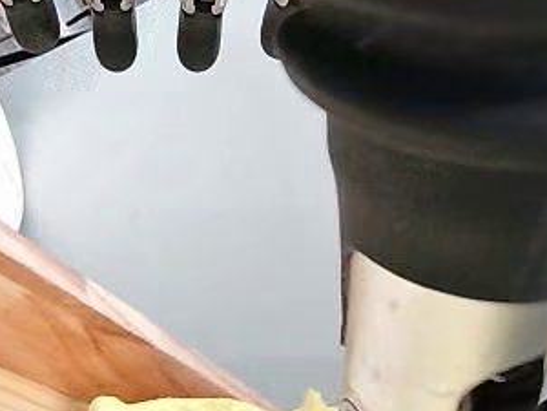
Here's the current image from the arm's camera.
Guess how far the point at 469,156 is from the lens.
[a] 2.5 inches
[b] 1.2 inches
a
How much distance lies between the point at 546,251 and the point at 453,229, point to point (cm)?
1.1 centimetres
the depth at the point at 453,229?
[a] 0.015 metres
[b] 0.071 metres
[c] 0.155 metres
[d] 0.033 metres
b
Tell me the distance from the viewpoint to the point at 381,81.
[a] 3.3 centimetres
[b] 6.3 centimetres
b
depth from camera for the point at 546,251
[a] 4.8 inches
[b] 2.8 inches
b
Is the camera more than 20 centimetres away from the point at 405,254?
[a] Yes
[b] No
b
